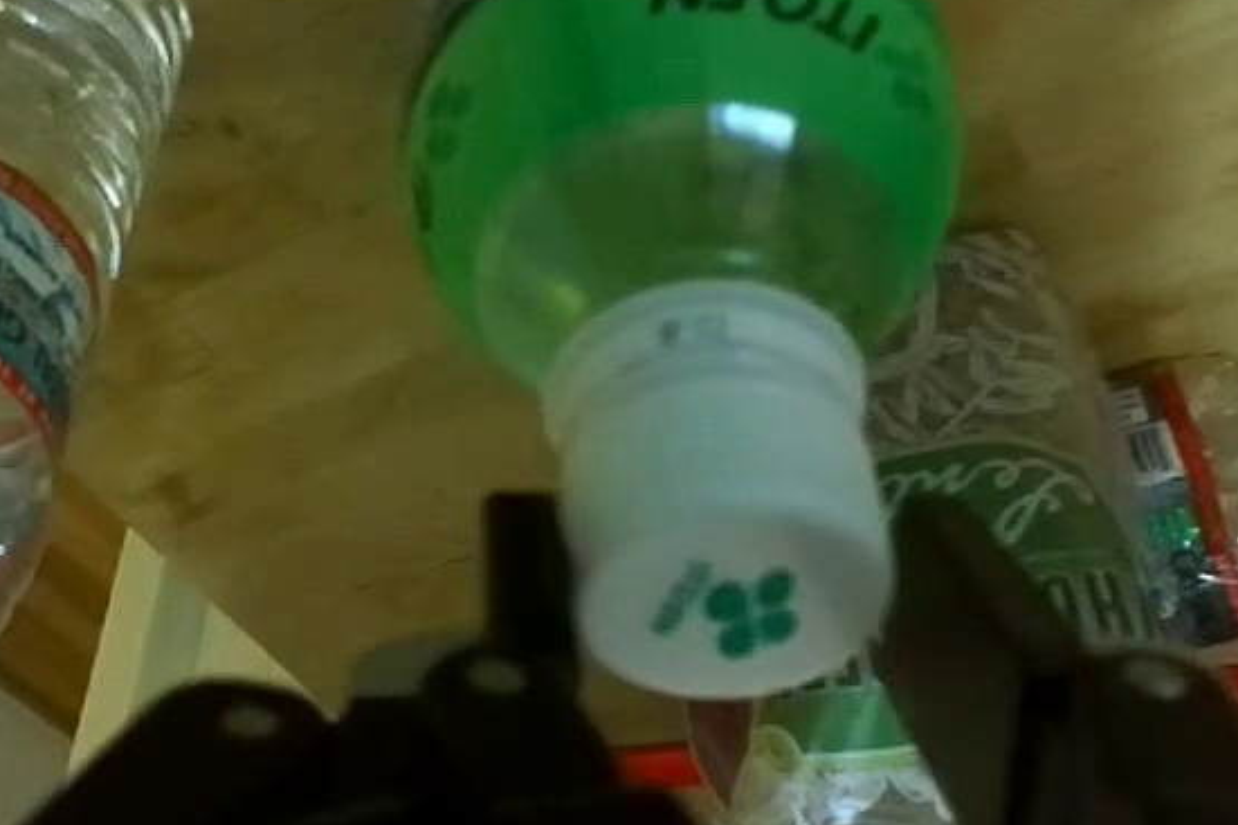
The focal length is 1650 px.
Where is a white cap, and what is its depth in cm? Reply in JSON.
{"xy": [706, 385], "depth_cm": 15.3}
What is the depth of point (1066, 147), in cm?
36.5
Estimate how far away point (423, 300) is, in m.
0.406
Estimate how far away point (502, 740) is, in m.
0.117
